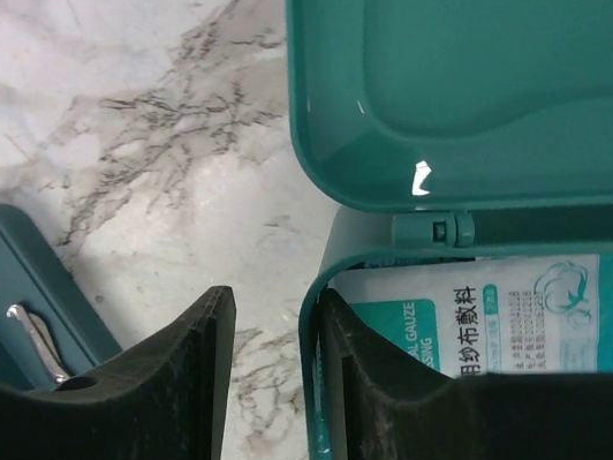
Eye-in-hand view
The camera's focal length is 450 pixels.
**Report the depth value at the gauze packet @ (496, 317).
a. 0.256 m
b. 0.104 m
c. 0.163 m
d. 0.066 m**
c

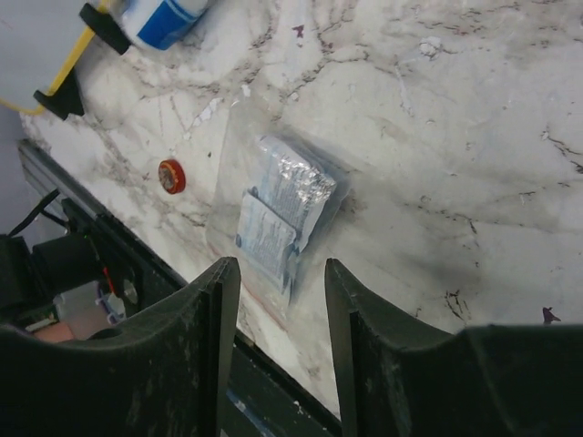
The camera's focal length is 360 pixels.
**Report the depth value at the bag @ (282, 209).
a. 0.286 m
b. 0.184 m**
b

